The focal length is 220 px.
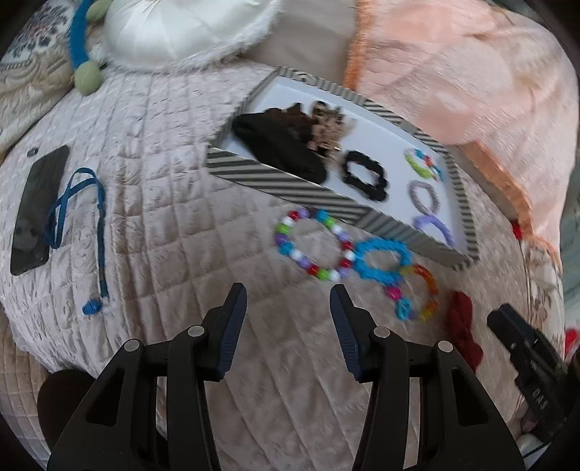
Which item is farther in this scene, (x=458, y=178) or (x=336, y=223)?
(x=458, y=178)

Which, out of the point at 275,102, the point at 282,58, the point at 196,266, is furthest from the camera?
the point at 282,58

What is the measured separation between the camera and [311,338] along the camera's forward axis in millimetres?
154

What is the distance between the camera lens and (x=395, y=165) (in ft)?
0.908

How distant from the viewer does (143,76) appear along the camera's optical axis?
253 millimetres

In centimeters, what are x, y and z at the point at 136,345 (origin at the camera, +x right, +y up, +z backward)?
(-5.6, -4.0, -6.2)

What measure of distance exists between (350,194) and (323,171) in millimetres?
48

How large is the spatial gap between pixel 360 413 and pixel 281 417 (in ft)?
0.212

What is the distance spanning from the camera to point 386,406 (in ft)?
0.143

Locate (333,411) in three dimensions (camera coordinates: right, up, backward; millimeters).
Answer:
(35, -133, -130)

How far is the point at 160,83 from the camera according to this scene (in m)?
0.250

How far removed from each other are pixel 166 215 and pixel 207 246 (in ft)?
0.153

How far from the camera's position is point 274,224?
0.191 meters

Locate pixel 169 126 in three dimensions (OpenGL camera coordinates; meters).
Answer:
(-0.138, 0.131, -0.214)

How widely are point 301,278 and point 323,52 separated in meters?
0.442

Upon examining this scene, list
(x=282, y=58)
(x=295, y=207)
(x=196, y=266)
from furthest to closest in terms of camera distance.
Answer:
(x=282, y=58)
(x=295, y=207)
(x=196, y=266)

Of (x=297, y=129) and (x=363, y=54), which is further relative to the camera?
(x=363, y=54)

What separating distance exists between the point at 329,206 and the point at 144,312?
0.174 m

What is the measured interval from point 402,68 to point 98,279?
51.0cm

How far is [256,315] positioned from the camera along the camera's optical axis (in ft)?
0.498

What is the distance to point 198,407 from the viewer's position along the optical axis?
0.142 ft

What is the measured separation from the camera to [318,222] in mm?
203
